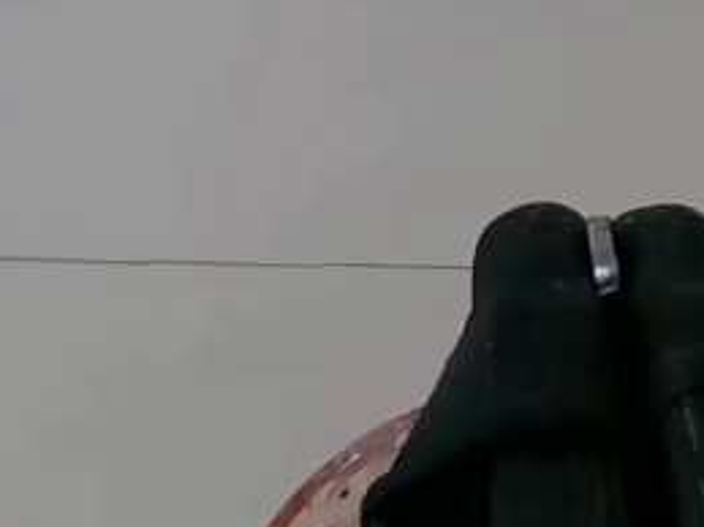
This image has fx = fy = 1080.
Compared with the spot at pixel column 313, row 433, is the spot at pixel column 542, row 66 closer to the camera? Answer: No
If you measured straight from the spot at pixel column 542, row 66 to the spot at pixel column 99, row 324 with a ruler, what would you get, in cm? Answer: 16.1 cm
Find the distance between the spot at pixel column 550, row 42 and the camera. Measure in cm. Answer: 31.5 cm
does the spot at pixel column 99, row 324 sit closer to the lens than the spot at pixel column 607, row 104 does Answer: No
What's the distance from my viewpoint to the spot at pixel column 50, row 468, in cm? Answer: 31.9 cm
